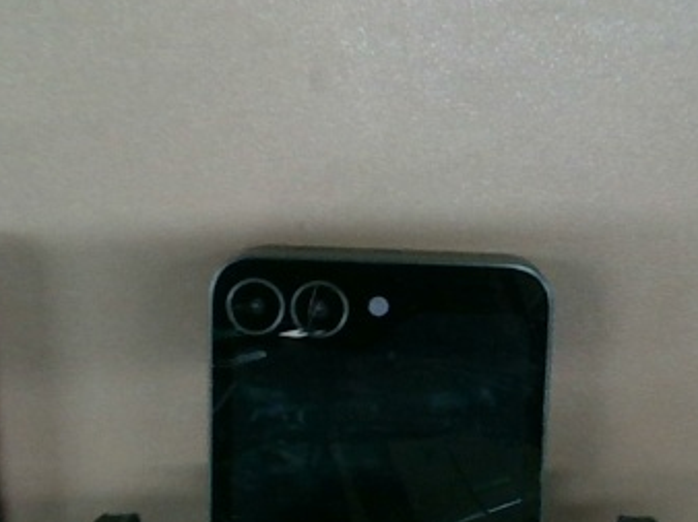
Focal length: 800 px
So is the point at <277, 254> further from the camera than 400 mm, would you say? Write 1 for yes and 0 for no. 0
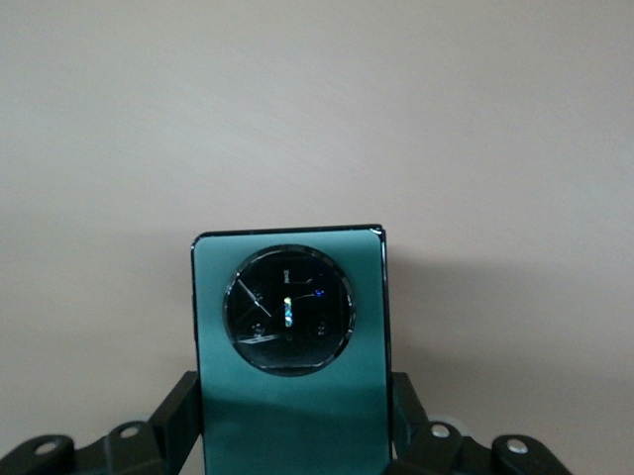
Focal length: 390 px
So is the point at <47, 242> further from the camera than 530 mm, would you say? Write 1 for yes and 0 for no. 0
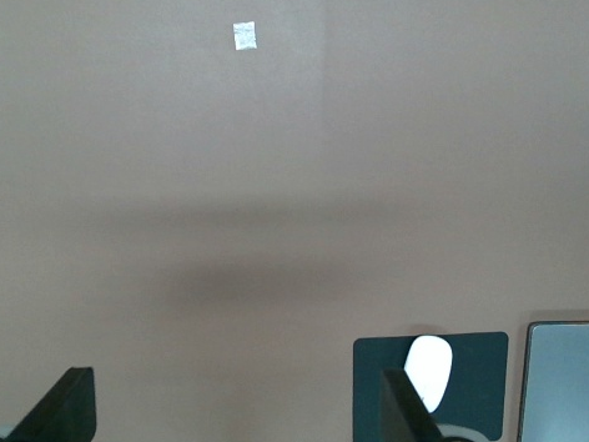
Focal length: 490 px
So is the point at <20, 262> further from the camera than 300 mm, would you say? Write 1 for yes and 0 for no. 1
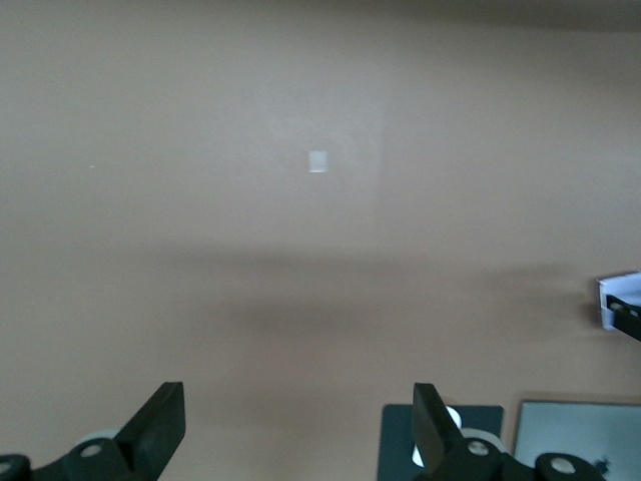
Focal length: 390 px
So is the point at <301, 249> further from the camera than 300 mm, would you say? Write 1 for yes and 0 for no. 1
